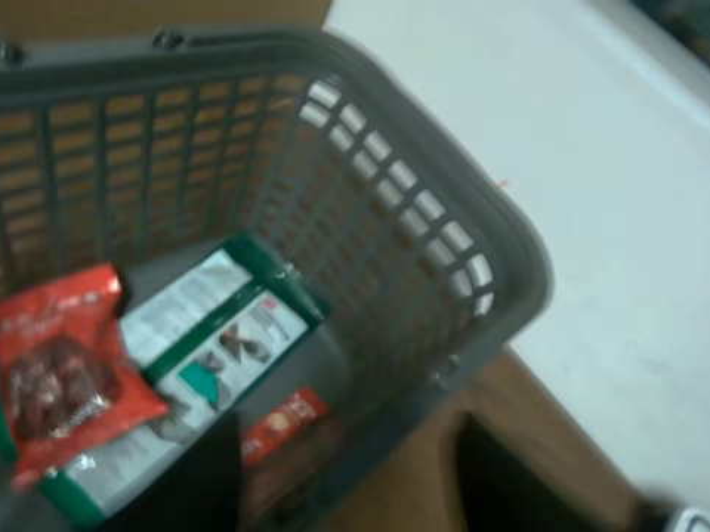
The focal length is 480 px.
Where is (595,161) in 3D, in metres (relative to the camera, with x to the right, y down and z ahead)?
(0.259, -0.113, 0.521)

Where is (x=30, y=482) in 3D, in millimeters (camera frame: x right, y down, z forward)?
(-242, 162, 349)

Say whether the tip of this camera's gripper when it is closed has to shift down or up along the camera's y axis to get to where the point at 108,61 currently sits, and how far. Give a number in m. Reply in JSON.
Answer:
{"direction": "up", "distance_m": 0.167}

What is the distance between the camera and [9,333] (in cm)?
37.7

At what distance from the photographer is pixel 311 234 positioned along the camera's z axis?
518 millimetres

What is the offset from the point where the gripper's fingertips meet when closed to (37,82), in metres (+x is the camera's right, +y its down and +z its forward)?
(-0.187, -0.144, 0.185)

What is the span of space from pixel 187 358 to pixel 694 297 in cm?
51.7

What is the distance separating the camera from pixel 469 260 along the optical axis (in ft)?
1.264

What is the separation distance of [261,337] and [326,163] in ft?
0.612

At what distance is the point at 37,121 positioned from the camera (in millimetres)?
299

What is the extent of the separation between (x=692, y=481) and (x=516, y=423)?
0.210 m

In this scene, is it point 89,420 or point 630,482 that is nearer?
point 89,420

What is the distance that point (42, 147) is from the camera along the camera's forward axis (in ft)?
1.028

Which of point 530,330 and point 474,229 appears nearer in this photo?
point 474,229

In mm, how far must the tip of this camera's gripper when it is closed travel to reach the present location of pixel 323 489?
123

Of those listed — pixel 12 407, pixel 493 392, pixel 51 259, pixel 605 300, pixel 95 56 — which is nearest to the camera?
pixel 95 56

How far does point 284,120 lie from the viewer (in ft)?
1.513

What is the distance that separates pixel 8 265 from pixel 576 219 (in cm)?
56.2

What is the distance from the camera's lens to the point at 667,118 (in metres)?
0.465

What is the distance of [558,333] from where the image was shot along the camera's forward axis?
0.626 metres

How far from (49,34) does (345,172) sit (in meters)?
0.478

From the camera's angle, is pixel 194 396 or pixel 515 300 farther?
pixel 194 396

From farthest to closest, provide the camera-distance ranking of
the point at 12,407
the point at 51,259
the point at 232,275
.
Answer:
the point at 232,275 → the point at 51,259 → the point at 12,407

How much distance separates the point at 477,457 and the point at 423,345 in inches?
13.56

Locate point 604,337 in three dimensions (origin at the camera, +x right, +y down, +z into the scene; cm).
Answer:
(30.2, 8.7, 58.7)

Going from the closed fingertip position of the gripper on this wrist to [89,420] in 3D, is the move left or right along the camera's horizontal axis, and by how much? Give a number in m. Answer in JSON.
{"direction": "left", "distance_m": 0.197}

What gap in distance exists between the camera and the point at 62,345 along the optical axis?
383 millimetres
